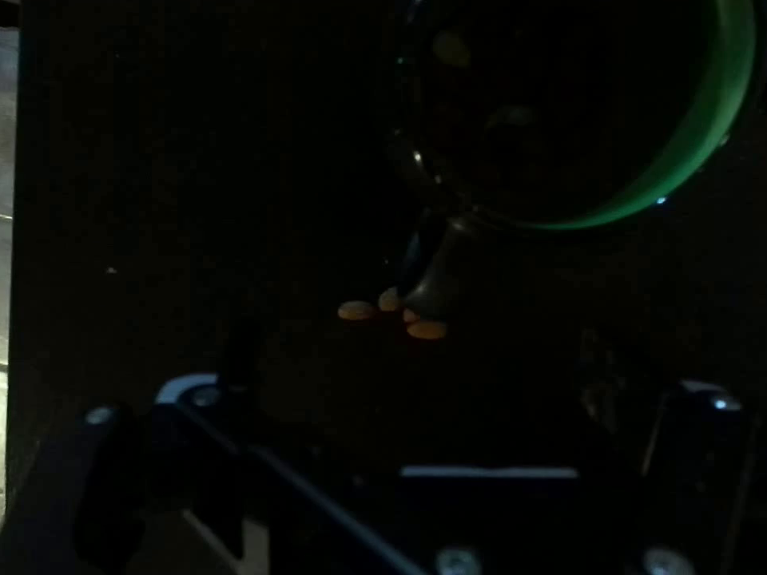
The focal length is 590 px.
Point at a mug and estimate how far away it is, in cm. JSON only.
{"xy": [578, 112], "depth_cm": 23.9}
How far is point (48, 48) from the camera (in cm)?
27.0
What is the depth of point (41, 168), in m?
0.287
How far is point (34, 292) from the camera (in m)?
0.307
